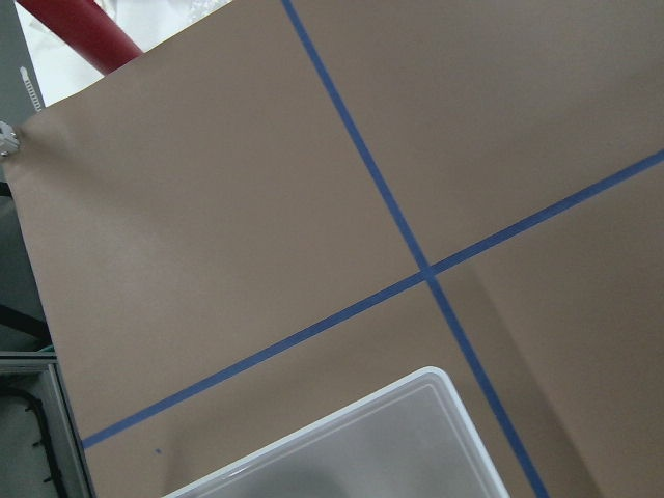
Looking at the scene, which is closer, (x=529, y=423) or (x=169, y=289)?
(x=529, y=423)

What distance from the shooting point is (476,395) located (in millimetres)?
433

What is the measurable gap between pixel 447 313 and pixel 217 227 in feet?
0.843

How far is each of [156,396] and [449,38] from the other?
0.484 metres

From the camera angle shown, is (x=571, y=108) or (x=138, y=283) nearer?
(x=571, y=108)

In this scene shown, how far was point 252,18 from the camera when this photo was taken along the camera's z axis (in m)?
0.570

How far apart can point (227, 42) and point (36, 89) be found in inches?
14.69

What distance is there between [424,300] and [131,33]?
60.5 centimetres

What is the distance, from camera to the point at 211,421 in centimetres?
47.9

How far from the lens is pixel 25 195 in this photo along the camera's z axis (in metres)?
0.586

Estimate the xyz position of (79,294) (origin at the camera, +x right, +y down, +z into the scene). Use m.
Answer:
(-0.284, 0.047, 0.541)

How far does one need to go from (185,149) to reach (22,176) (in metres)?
0.220

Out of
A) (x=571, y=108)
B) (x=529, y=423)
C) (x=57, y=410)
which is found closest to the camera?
(x=529, y=423)

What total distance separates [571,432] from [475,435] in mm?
131

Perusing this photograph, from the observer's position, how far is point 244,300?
49.8 centimetres

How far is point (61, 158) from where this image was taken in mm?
586

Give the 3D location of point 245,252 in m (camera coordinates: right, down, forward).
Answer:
(-0.092, 0.001, 0.509)

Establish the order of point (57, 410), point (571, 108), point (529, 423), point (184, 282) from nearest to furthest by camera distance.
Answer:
point (529, 423) → point (571, 108) → point (184, 282) → point (57, 410)

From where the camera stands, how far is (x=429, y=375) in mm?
360

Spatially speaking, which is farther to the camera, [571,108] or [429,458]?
[571,108]

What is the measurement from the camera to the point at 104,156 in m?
0.574

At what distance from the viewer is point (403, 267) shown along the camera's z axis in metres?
0.471

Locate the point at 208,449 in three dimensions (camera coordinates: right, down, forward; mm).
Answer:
(-122, 194, 474)
